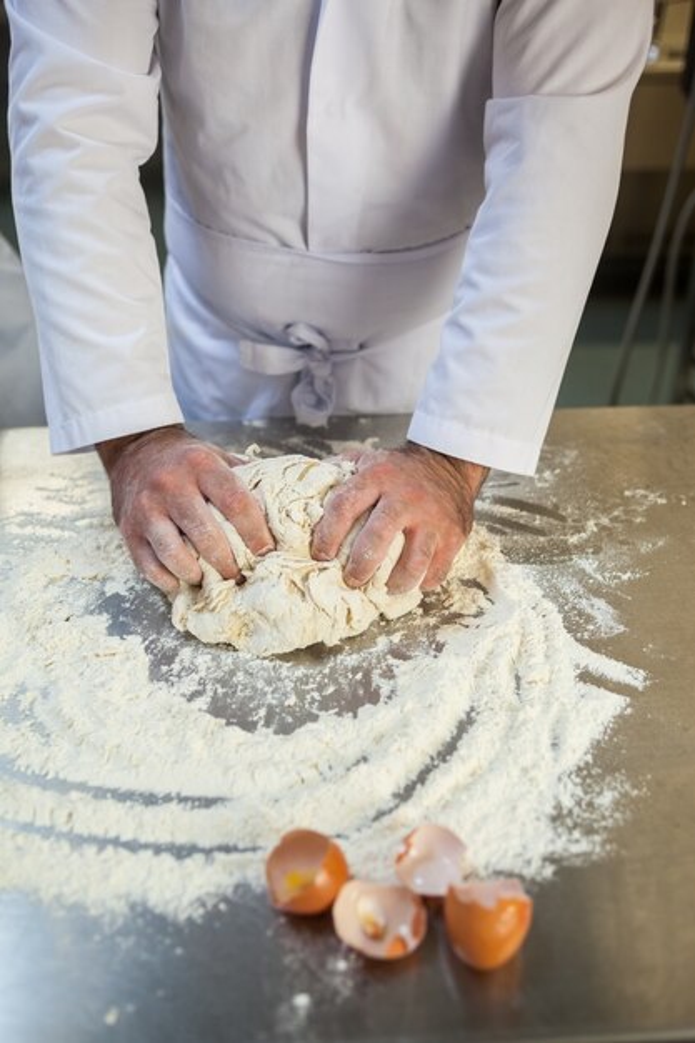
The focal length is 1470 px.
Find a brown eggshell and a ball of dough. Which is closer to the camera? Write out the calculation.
Brown eggshell: at (487, 922), depth ≈ 80.3 cm
Ball of dough: at (289, 572), depth ≈ 102.4 cm
Comparison: 80.3 < 102.4
Closer: brown eggshell
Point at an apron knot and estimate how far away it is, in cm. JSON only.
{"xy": [300, 364], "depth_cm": 129.7}
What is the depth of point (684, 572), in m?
1.098
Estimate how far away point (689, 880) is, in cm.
85.7
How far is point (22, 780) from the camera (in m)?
0.919
